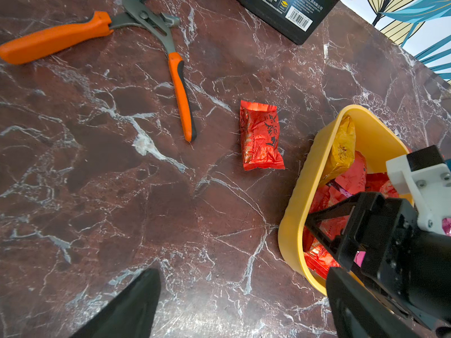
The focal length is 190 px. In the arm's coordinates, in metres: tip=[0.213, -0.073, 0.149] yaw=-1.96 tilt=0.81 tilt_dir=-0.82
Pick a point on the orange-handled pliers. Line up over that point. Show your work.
Orange-handled pliers: at (41, 44)
Where the gripper would land: (194, 243)
Error right in the picture: about -0.165 m
Error up in the picture: about 0.189 m
Picture right, in the arm's axes = (cos(yaw), sin(yaw)) = (cos(-1.96), sin(-1.96)) = (-0.379, -0.925)
Picture up, in the arm's axes = (-sin(yaw), cos(yaw)) = (0.925, -0.379)
Move = error right * picture right + error up * picture up = -0.165 * (-0.379, -0.925) + 0.189 * (0.925, -0.379) = (0.237, 0.081) m
Target = tip + move = (0.213, -0.073) + (0.237, 0.081) = (0.450, 0.008) m
Length of the move = sqrt(0.237^2 + 0.081^2) = 0.250 m
Lined up before moving (within 0.02 m)? 0.250 >= 0.02, so no
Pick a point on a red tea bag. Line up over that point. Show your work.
Red tea bag: at (259, 120)
Where the gripper would land: (194, 243)
Error right in the picture: about 0.072 m
Error up in the picture: about 0.145 m
Picture right, in the arm's axes = (cos(yaw), sin(yaw)) = (cos(-1.96), sin(-1.96)) = (-0.379, -0.925)
Picture up, in the arm's axes = (-sin(yaw), cos(yaw)) = (0.925, -0.379)
Move = error right * picture right + error up * picture up = 0.072 * (-0.379, -0.925) + 0.145 * (0.925, -0.379) = (0.107, -0.122) m
Target = tip + move = (0.213, -0.073) + (0.107, -0.122) = (0.320, -0.195) m
Length of the move = sqrt(0.107^2 + (-0.122)^2) = 0.162 m
Lined up before moving (within 0.02 m)? 0.162 >= 0.02, so no
